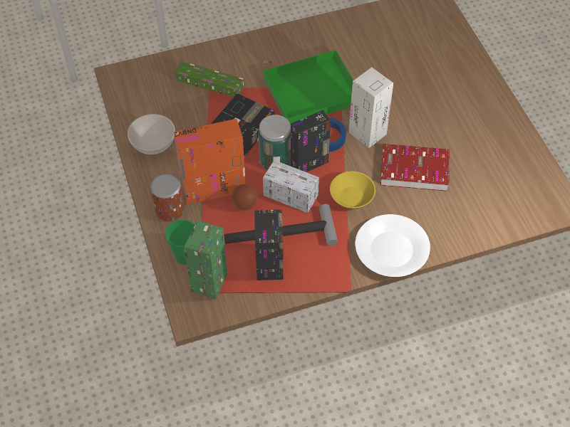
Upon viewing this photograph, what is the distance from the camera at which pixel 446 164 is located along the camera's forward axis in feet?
8.053

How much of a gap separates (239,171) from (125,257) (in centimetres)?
92.8

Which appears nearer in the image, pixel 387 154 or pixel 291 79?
pixel 387 154

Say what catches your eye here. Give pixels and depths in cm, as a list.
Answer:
- box [291,186]: 234.8 cm
- plate [392,245]: 233.8 cm

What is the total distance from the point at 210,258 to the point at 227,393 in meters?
0.886

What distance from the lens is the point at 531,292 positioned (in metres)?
3.068

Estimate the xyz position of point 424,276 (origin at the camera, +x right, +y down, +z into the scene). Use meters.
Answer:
(0.460, 0.208, 3.103)

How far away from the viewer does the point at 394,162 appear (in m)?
2.459

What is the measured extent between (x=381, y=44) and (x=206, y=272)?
97.5 cm

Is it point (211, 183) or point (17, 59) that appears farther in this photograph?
point (17, 59)

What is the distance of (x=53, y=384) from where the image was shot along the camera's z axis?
2885 millimetres

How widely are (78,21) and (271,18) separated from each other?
0.780 m

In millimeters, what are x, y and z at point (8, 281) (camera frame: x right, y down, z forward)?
(-912, 224, 3097)

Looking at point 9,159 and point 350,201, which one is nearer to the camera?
point 350,201

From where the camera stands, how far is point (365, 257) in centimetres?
230.7

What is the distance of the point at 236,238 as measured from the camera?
91.61 inches

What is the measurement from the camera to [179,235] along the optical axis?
230.6cm

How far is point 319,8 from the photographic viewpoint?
3834mm
